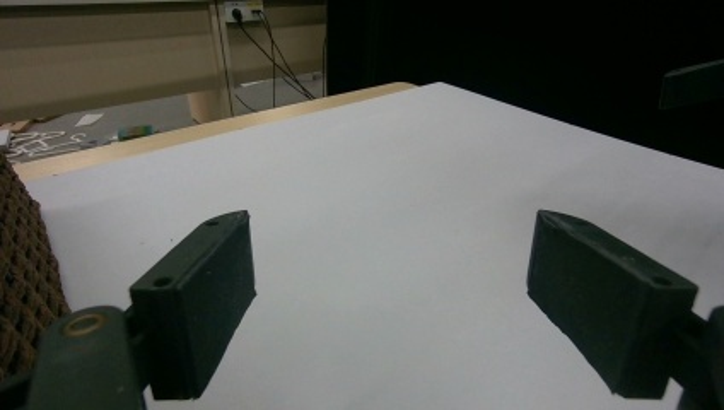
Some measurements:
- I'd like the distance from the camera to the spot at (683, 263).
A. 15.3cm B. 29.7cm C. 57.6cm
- B
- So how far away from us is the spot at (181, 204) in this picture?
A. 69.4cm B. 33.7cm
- B
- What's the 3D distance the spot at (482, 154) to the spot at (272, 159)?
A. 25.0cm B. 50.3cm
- A
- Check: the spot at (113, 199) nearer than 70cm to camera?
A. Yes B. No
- A
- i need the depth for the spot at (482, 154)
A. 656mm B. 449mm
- B
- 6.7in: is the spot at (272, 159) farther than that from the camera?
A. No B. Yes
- B
